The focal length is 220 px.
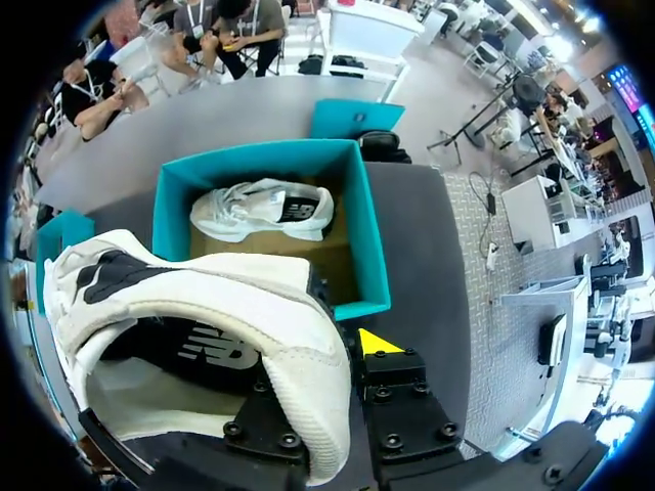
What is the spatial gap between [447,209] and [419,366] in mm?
566

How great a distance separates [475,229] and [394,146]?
101.3 cm

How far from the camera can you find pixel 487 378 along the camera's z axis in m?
1.358

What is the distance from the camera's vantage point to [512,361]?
4.795ft

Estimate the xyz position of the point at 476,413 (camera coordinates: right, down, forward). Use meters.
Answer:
(1.261, 1.523, 1.285)

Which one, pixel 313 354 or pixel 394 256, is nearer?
pixel 313 354

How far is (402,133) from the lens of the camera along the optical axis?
1.518 metres

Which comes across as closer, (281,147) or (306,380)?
(306,380)

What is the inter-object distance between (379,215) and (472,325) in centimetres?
144.2

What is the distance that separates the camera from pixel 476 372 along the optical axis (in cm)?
133.8

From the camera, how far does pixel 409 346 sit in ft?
1.515

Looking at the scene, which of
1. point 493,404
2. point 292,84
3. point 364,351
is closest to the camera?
point 364,351

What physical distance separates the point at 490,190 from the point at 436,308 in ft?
6.070

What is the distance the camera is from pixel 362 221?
1.221 feet

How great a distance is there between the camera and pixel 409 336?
46.5cm

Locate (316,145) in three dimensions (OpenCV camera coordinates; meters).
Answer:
(-0.045, -0.188, 0.347)

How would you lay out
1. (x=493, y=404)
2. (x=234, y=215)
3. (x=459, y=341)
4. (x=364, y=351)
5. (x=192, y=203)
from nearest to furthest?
(x=364, y=351) < (x=234, y=215) < (x=192, y=203) < (x=459, y=341) < (x=493, y=404)

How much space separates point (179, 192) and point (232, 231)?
0.159m

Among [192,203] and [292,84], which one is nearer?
[192,203]

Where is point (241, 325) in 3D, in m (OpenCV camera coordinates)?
(-0.033, 0.024, 0.062)

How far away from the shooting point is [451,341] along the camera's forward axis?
19.23 inches

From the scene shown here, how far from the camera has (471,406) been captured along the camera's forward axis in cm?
128.3
